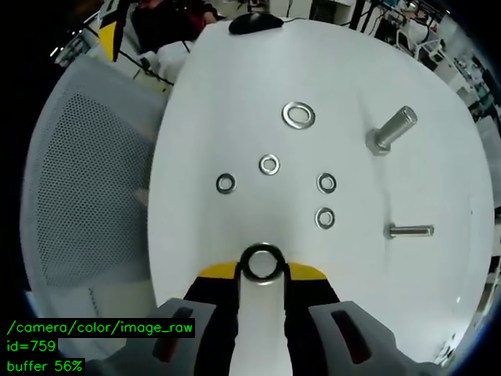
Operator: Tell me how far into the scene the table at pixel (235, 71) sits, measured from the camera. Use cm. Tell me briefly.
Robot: Maybe 17.8 centimetres.
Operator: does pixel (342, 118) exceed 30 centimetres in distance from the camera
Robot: No
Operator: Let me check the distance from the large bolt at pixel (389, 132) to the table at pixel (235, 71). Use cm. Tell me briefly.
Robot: The distance is about 19.6 centimetres.
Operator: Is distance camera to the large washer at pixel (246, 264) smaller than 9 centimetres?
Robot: No
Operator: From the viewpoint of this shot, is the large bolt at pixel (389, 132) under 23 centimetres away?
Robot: Yes
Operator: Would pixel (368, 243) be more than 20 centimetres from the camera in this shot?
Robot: No
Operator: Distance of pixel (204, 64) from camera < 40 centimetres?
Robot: Yes
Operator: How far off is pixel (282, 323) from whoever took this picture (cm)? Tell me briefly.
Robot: 12.0 centimetres from the camera.
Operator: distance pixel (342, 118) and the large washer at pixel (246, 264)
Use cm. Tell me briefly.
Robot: 17.8 centimetres or so.
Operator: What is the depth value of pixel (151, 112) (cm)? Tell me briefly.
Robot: About 16.9 centimetres.
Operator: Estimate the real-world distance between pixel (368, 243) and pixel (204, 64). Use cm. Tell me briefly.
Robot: My estimate is 31.0 centimetres.
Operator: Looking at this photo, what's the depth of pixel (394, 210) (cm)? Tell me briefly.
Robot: 13.2 centimetres.
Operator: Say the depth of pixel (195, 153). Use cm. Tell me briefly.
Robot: The depth is 15.7 centimetres.
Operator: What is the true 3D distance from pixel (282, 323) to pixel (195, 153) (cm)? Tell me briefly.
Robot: Approximately 18.8 centimetres.
